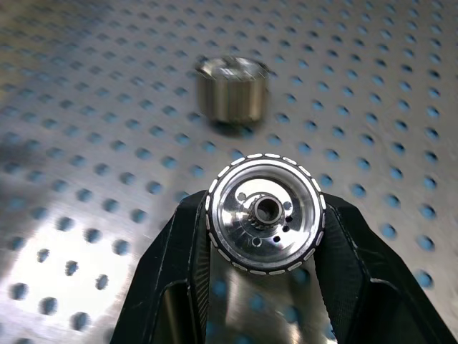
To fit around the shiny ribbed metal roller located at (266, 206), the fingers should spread 4 centimetres.
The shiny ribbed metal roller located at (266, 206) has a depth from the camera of 9 centimetres.
